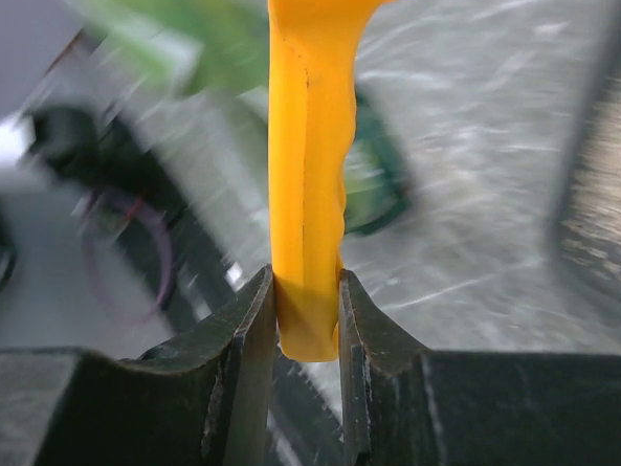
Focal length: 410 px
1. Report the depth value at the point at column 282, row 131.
10.7 cm
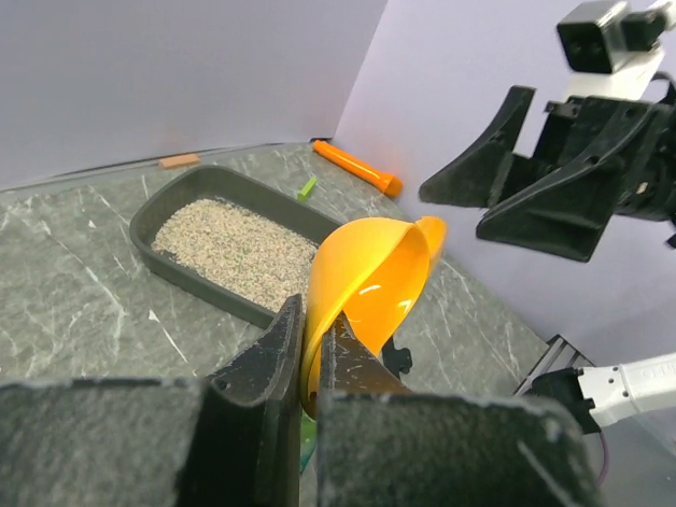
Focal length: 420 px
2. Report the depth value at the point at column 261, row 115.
91.7 cm
